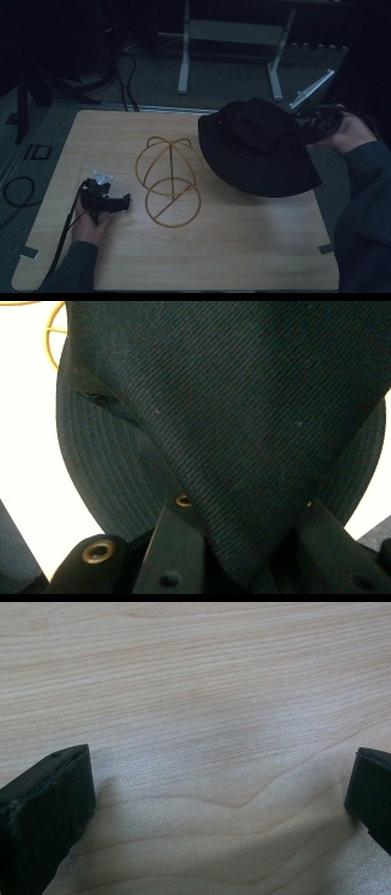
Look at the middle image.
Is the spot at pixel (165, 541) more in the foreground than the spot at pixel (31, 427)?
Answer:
Yep.
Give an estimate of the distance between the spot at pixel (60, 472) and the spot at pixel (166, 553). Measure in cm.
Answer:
~35.0 centimetres.
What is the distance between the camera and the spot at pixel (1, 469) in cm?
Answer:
~36.8 centimetres.
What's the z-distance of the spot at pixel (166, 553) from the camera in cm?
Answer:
~6.1 centimetres.
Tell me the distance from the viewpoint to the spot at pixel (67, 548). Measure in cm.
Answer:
~35.2 centimetres.
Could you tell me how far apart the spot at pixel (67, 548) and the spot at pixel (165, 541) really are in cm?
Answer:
~34.7 centimetres.
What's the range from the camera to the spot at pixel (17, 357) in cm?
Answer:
~38.5 centimetres.
